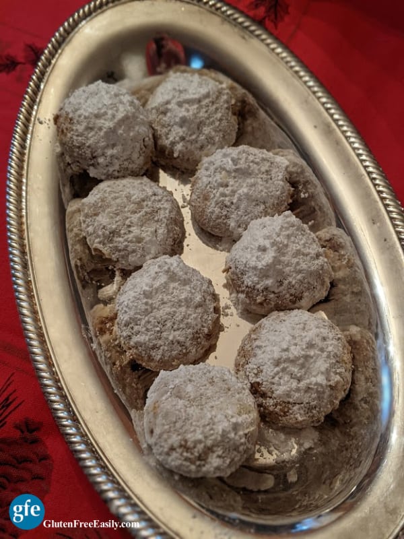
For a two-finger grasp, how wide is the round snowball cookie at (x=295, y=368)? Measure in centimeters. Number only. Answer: 3.9
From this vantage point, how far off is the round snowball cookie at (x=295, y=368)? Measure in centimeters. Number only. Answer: 24.8
